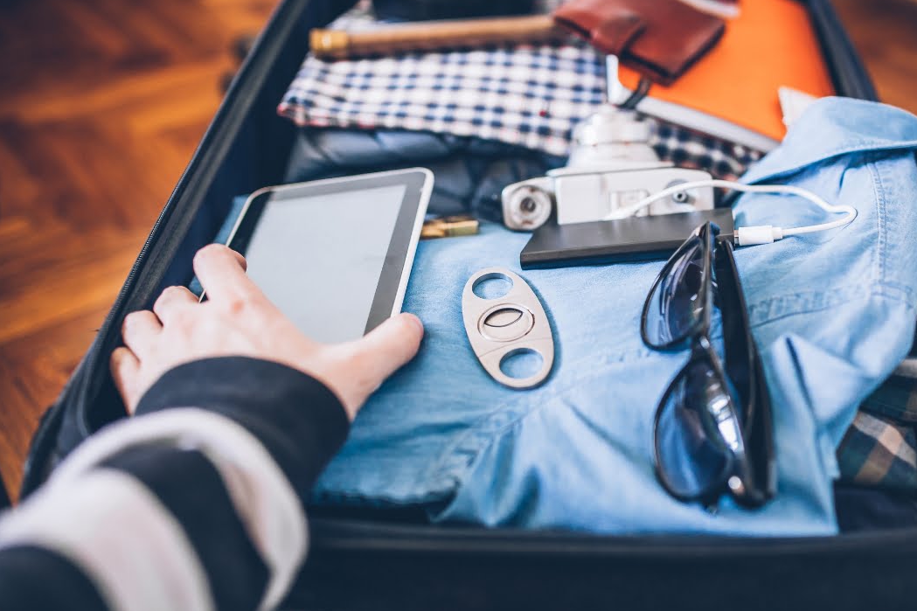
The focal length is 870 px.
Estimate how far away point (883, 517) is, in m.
0.38
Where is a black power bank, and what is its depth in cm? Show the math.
Location: (615, 239)
Opposite edges: (521, 254), (731, 221)
Size in the image = √((731 − 521)² + (254 − 221)²) = 213 px
True size ≈ 11.2 cm
Distance = focal length × true size / size in the image = 870 × 11.2 / 213 = 45.7 cm
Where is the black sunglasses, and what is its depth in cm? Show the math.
Location: (709, 388)
Opposite edges: (692, 233), (715, 503)
Size in the image = √((715 − 692)² + (503 − 233)²) = 271 px
True size ≈ 11.7 cm
Distance = focal length × true size / size in the image = 870 × 11.7 / 271 = 37.6 cm
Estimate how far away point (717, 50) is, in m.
0.57
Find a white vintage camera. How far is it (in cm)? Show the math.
Location: (605, 177)
Opposite edges: (502, 198), (708, 174)
Size in the image = √((708 − 502)² + (198 − 174)²) = 207 px
True size ≈ 11.8 cm
Distance = focal length × true size / size in the image = 870 × 11.8 / 207 = 49.6 cm
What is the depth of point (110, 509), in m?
0.29
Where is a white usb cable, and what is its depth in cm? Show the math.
Location: (759, 229)
Opposite edges: (608, 214), (853, 218)
Size in the image = √((853 − 608)² + (218 − 214)²) = 245 px
True size ≈ 12.4 cm
Distance = focal length × true size / size in the image = 870 × 12.4 / 245 = 44.0 cm
